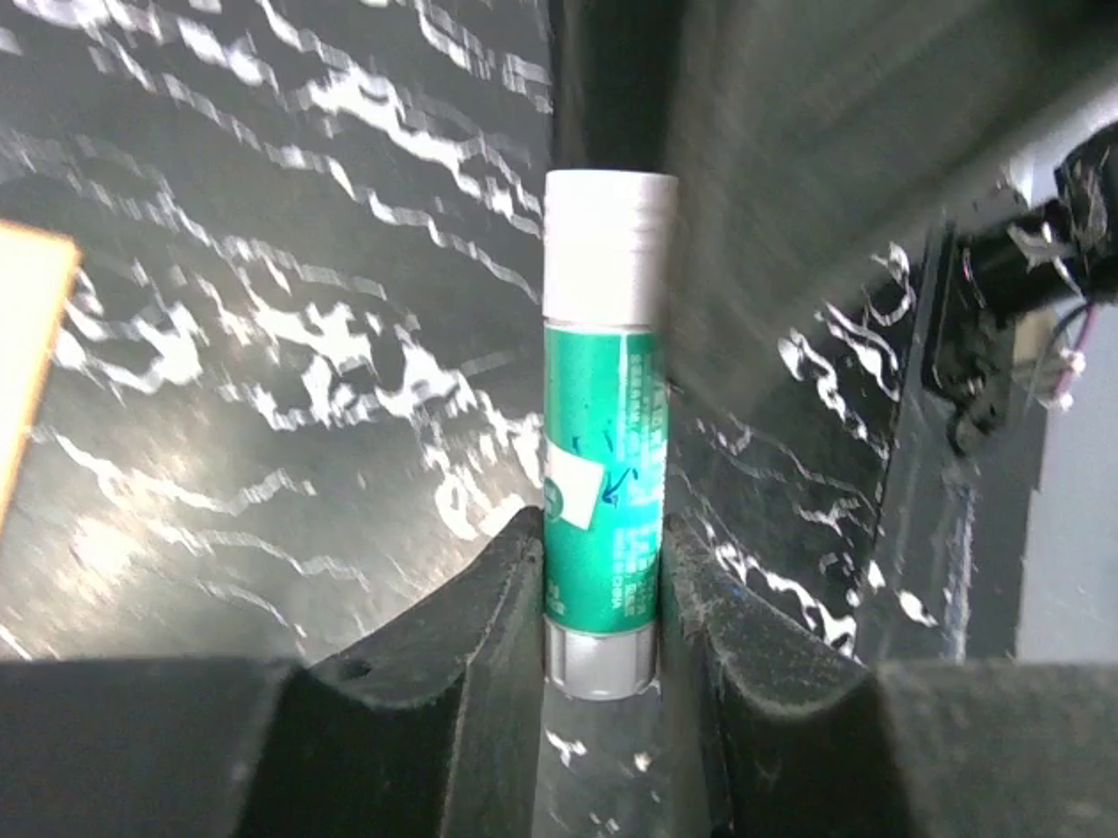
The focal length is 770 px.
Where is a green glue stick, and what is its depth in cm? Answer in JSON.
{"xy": [608, 208], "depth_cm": 10.2}
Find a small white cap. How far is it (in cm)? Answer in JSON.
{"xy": [597, 665], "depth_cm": 12.0}
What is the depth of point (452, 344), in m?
0.304
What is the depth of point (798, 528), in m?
0.374
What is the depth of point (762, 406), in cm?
38.1
